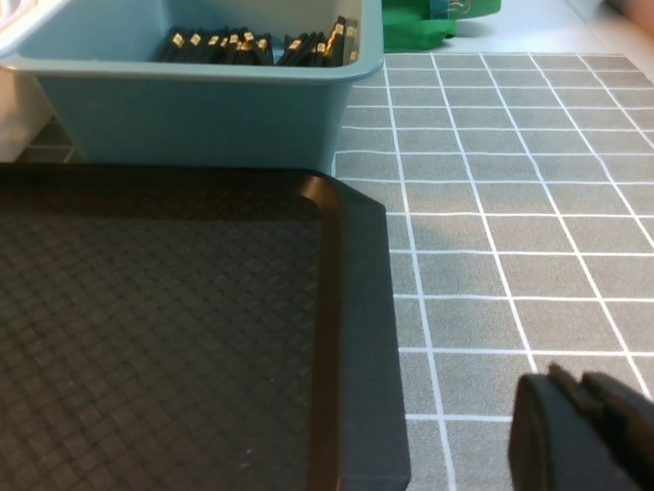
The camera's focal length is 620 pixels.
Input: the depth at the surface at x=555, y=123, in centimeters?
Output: I'd say 50.9 cm.
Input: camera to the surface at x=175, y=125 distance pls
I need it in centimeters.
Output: Roughly 39.7 cm.
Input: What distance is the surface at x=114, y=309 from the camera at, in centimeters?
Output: Its depth is about 32.6 cm.
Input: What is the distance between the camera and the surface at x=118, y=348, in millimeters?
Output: I'd say 306 mm.
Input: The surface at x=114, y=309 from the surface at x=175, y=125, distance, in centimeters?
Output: I get 13.1 cm.
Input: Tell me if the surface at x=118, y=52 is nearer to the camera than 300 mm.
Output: nope
